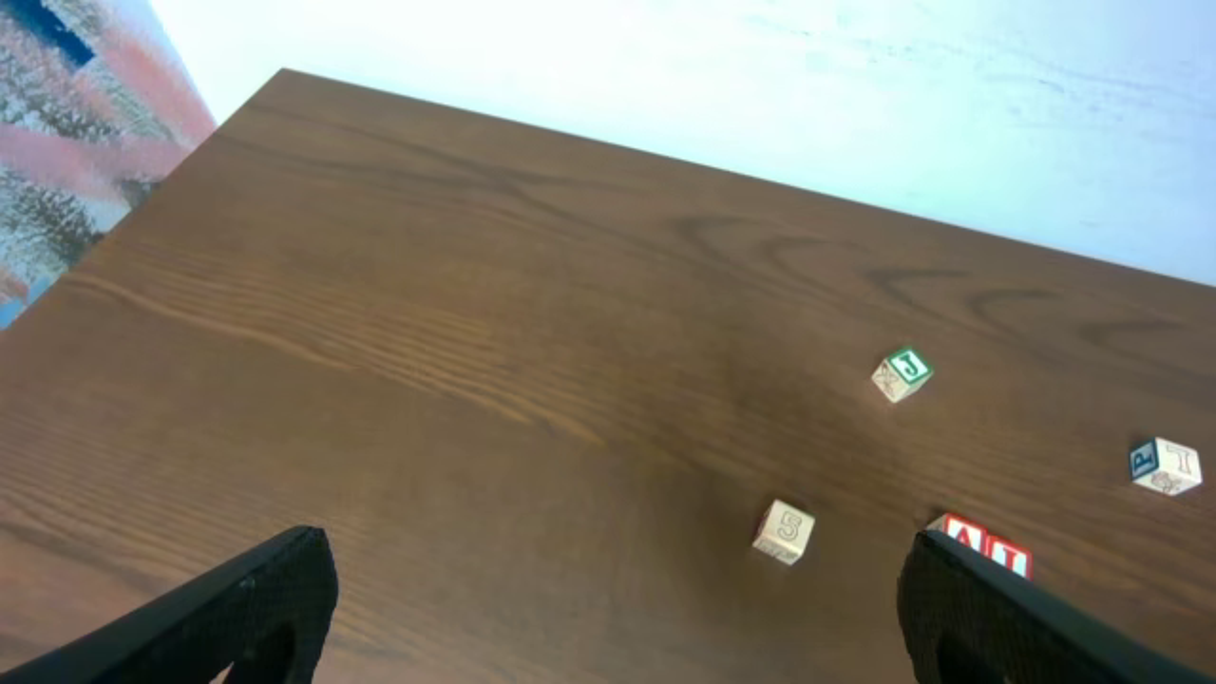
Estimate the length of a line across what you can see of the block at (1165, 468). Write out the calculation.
Real size ≈ 3.9 cm
Edge pixels: (1158, 491), (1173, 444)
Size in pixels = √((1173 - 1158)² + (491 - 444)²) = 49 px
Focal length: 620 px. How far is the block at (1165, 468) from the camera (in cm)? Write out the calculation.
Distance from the camera = focal length · real size / size in pixels = 620 · 3.9 / 49 = 49.3 cm
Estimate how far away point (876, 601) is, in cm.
43.0
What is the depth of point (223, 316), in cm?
53.5
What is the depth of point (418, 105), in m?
0.711
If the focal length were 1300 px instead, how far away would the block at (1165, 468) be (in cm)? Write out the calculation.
Distance from the camera = focal length · real size / size in pixels = 1300 · 3.9 / 49 = 103.5 cm
